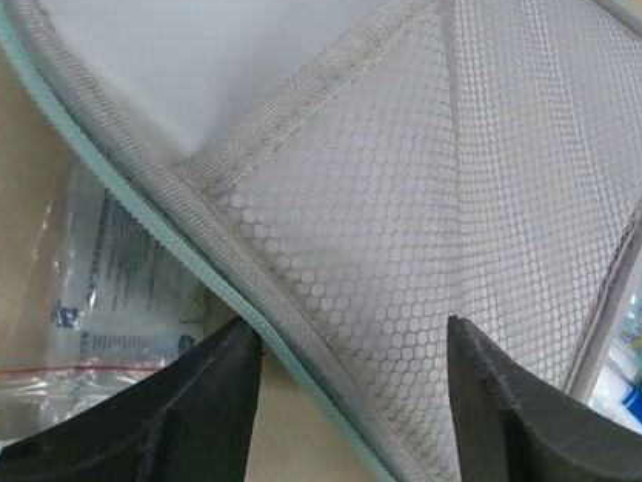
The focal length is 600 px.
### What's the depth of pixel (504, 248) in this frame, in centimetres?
19.3 cm.

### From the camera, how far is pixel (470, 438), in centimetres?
That's 10.6 cm.

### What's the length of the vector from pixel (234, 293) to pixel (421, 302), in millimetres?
It comes to 53 mm.

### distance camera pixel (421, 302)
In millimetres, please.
That's 167 mm.

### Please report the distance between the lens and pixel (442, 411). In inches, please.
Around 6.5 in.

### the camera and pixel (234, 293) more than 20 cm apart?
no

